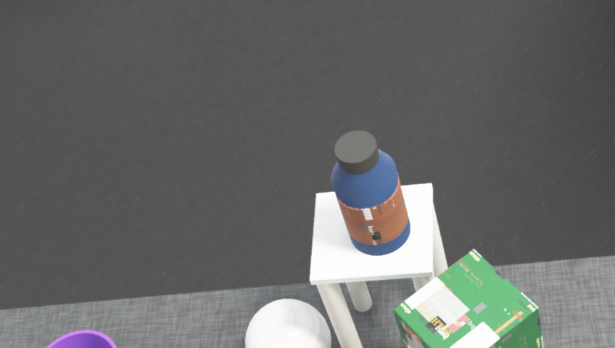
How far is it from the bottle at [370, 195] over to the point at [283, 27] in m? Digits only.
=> 1.53
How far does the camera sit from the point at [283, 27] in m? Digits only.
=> 2.27
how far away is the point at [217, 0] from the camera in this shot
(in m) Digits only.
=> 2.37
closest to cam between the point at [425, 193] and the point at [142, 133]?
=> point at [425, 193]
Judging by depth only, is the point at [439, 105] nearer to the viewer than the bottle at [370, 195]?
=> no
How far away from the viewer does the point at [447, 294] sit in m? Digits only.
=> 0.75
